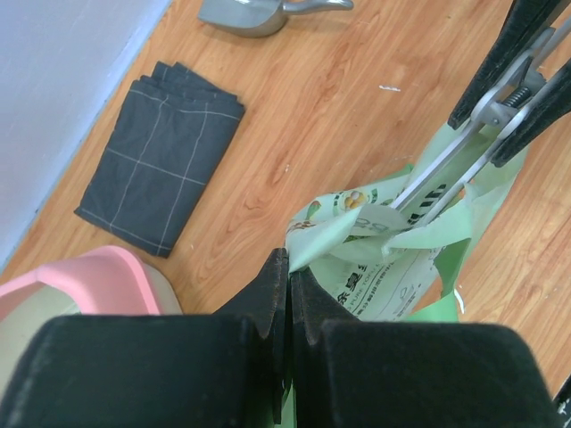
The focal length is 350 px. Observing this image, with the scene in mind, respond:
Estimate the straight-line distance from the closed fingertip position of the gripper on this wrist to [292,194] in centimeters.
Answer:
28.7

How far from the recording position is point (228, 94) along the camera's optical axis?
0.473 m

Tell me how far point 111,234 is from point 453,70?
0.511 meters

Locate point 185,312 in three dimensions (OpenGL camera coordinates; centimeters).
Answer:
(-13.8, -12.4, -45.2)

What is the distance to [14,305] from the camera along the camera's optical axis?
42.0cm

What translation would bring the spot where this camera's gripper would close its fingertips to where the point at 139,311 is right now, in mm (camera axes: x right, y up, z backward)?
(-158, -81, -215)

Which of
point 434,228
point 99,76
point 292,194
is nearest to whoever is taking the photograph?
point 434,228

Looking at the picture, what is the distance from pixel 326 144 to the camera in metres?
0.430

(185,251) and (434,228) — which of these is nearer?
(434,228)

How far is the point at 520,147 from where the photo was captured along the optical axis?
126 mm

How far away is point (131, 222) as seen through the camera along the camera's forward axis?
0.479 metres

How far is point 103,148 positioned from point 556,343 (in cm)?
64.2

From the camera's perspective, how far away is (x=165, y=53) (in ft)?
1.819

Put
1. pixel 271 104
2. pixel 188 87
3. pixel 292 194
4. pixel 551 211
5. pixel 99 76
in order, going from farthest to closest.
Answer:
pixel 99 76 → pixel 188 87 → pixel 271 104 → pixel 292 194 → pixel 551 211

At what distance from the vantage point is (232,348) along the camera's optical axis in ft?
0.118

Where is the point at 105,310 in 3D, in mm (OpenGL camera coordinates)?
(-179, -91, -335)

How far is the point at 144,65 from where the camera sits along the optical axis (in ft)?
1.858

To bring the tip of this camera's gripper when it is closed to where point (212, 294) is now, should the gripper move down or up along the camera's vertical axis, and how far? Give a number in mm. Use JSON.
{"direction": "down", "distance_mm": 80}

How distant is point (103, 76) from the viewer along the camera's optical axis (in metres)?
0.577

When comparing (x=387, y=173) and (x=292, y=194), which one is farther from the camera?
(x=292, y=194)

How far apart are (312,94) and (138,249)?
323 mm

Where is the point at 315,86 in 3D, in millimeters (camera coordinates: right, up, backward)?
(32, 170, -451)

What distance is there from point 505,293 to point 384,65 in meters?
0.291

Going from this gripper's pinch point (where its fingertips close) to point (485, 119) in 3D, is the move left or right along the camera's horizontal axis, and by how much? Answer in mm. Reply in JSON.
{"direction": "right", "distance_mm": 78}

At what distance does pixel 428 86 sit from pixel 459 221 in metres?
0.331

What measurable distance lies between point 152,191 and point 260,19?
0.902 feet
